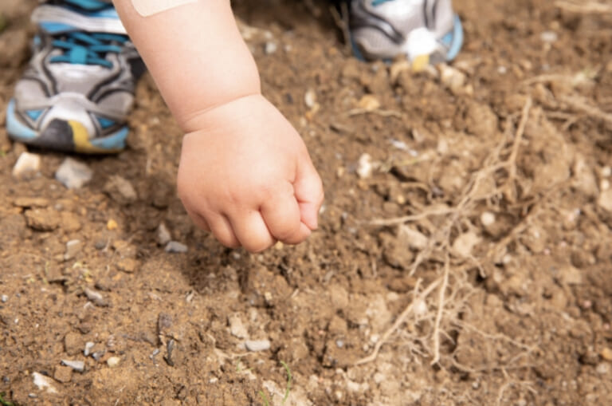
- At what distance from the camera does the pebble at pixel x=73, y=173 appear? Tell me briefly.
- The pebble at pixel x=73, y=173 lies at roughly 65.1 cm from the camera.
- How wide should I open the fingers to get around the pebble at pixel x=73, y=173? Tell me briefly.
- Measured across, the pebble at pixel x=73, y=173 comes to 2.2 cm.
